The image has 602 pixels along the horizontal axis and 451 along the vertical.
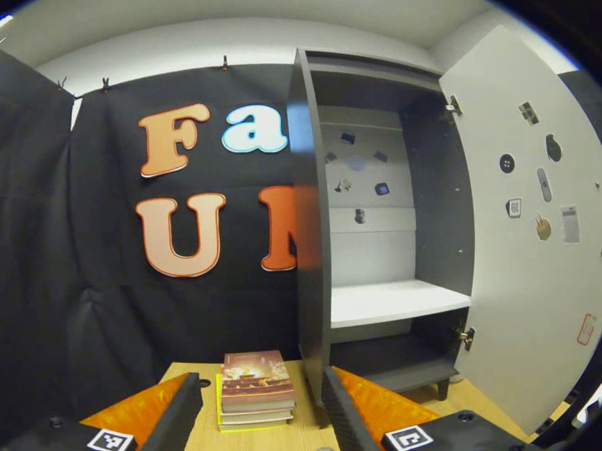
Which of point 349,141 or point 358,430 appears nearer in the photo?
point 358,430

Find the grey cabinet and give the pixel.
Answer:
(310,227)

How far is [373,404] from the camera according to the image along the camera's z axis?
90 millimetres

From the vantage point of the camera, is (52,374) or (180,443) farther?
(52,374)

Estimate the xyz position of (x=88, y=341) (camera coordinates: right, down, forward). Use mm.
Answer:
(-737, 452, 613)

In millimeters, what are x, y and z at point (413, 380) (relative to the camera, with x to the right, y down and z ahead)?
(274, 381, 462)

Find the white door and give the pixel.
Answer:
(537,227)

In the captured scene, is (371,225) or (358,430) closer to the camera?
(358,430)

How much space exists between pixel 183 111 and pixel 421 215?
3.057ft

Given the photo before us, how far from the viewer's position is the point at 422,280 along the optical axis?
2.389 feet

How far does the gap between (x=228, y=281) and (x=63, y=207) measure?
701 millimetres

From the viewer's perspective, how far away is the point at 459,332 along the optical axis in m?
0.507

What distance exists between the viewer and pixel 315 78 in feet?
1.757

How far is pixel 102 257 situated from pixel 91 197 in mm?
264

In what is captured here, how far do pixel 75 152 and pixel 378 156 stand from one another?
110.8cm

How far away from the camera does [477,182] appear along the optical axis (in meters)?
0.486

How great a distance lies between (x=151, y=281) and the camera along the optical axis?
79.4cm

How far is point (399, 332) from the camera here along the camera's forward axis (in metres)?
0.735

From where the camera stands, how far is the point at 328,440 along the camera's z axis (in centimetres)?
40.0
